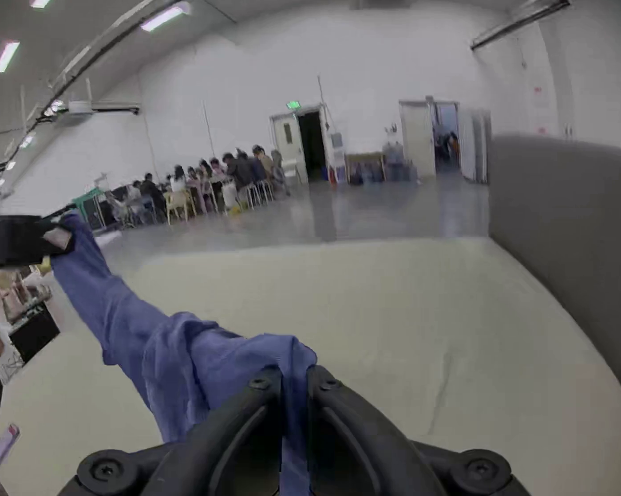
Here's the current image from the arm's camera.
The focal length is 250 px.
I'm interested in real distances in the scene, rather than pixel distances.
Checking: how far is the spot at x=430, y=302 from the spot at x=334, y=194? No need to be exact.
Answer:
It's about 5.0 metres.
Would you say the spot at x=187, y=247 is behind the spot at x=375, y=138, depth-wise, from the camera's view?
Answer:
no
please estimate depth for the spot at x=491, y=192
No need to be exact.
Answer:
1.0 metres, roughly.
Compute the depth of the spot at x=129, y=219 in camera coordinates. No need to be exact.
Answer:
About 5.8 metres.
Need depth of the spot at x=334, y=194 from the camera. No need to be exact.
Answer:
Roughly 5.5 metres from the viewpoint.
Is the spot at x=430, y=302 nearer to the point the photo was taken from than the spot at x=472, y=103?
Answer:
yes
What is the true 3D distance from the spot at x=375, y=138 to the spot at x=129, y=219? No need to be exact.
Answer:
approx 7.2 metres
